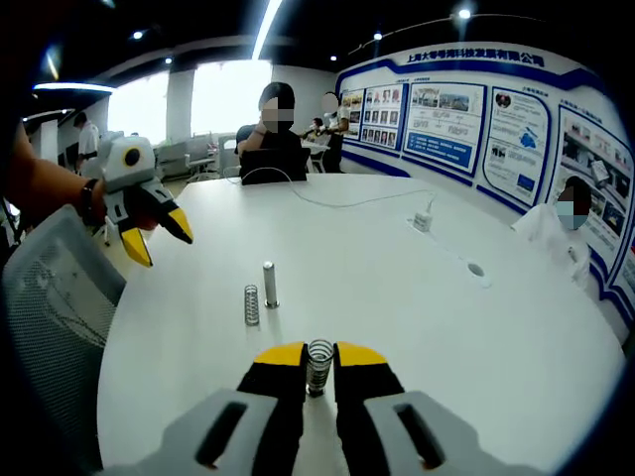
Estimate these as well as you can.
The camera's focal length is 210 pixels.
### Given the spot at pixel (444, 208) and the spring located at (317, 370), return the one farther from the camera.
The spot at pixel (444, 208)

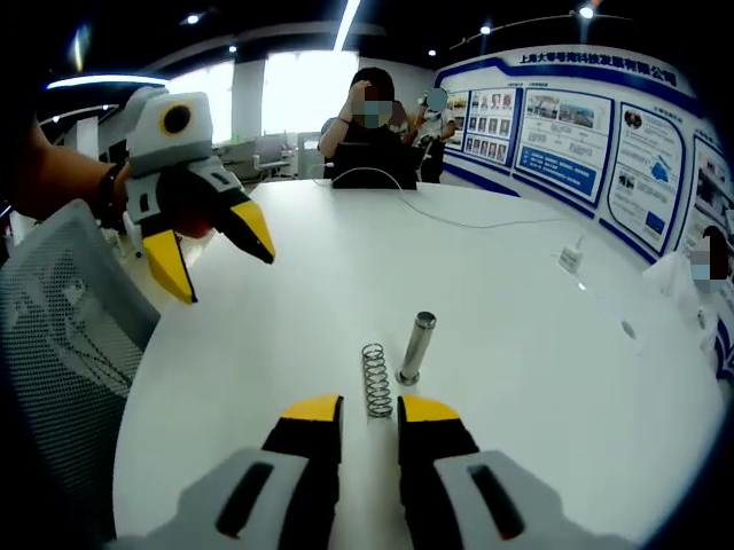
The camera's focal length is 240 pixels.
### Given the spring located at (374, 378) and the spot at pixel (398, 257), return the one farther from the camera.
The spot at pixel (398, 257)

